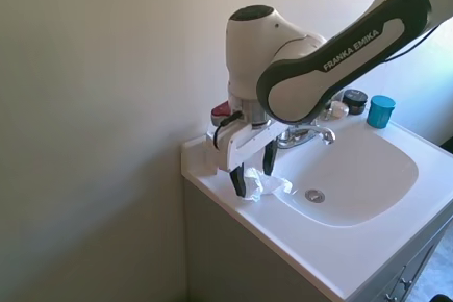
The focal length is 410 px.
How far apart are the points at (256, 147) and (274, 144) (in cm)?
7.4
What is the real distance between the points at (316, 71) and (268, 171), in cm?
35.8
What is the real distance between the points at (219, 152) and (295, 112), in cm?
18.8
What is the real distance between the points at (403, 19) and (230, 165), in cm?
37.1
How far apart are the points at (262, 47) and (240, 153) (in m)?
0.194
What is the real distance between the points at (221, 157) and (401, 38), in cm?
35.3
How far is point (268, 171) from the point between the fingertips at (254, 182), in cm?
4.1
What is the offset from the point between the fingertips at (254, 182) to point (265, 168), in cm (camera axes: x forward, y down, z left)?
1.6, -3.2, -2.1
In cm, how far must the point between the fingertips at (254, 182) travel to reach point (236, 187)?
5.3
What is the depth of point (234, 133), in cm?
70.9
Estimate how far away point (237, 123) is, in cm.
72.5
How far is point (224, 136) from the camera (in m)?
0.702
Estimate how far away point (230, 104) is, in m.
0.723
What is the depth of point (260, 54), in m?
0.641
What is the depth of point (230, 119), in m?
0.705
